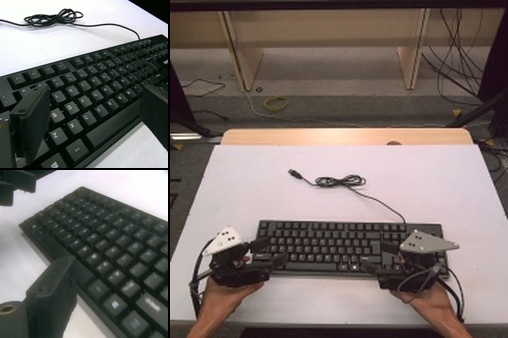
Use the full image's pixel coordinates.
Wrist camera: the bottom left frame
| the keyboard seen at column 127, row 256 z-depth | 7.6 inches |
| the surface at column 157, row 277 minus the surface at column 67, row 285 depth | 3.0 inches |
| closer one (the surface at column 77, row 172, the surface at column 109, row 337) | The surface at column 109, row 337 |
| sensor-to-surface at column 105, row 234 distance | 9.0 inches |
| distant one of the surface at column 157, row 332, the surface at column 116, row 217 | The surface at column 116, row 217 |
